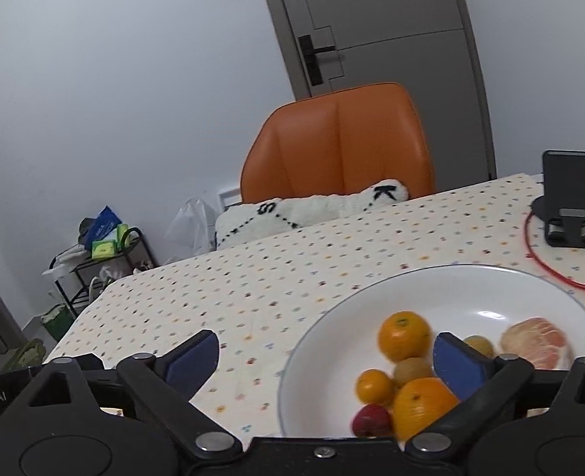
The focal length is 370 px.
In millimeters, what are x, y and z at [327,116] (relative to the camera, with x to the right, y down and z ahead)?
(80, -289, 845)

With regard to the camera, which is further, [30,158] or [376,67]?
[30,158]

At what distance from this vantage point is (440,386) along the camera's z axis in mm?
182

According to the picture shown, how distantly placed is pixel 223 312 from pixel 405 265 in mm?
206

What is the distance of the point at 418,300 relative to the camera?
280mm

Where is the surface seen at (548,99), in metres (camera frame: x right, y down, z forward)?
(0.882, -0.495, 0.997)

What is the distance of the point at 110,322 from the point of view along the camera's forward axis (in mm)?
473

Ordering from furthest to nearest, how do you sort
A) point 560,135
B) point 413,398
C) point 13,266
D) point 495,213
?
point 13,266
point 560,135
point 495,213
point 413,398

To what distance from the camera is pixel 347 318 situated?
0.917 feet

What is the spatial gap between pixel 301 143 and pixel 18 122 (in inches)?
77.79

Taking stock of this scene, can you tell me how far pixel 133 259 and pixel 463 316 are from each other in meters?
1.897

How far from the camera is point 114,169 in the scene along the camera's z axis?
1.831m

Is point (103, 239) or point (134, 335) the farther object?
point (103, 239)

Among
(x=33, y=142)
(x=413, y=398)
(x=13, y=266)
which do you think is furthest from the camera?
(x=13, y=266)

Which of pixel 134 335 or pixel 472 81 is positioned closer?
pixel 134 335

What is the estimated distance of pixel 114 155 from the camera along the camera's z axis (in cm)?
179.7

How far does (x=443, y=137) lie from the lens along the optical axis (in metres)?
1.645

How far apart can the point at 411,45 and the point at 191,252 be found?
1.435 metres

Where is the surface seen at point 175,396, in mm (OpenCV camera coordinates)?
(-26, 33, 71)

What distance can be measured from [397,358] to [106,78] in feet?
6.451

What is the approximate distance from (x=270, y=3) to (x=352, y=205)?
4.062ft

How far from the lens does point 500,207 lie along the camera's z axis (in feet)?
1.365

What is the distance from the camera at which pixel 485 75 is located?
4.727 ft
